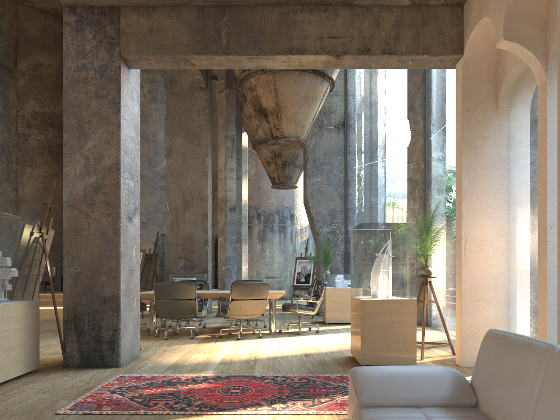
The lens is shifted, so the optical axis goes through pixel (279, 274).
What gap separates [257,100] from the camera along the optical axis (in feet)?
31.1

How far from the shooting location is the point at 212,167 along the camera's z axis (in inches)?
767

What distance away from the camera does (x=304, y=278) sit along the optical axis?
1447 centimetres

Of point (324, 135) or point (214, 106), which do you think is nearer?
point (324, 135)

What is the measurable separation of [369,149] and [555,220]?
1736 inches

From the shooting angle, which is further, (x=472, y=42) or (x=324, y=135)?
(x=324, y=135)

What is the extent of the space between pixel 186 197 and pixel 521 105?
2432 cm

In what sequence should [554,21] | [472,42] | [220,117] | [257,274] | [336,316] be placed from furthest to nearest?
[257,274] → [220,117] → [336,316] → [472,42] → [554,21]

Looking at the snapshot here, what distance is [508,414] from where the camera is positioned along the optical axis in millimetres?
1959

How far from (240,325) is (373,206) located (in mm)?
20415

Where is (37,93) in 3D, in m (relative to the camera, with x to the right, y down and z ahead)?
(-9.67, -7.23, 19.17)

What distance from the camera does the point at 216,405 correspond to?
11.8 feet

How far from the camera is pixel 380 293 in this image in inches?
1336

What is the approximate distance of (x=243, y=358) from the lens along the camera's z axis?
18.6ft

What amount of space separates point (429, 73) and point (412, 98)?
15624mm

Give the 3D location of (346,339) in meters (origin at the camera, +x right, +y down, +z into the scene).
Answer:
(1.02, 0.99, 7.37)

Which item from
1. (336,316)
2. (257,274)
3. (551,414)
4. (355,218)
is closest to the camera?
(551,414)

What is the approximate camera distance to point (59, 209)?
1984 centimetres

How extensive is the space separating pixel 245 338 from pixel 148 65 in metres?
4.03

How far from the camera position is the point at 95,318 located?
5120mm

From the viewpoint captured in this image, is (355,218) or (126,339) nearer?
(126,339)

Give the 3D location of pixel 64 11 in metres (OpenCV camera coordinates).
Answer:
(-2.30, -2.80, 5.12)

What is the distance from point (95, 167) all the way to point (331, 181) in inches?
287
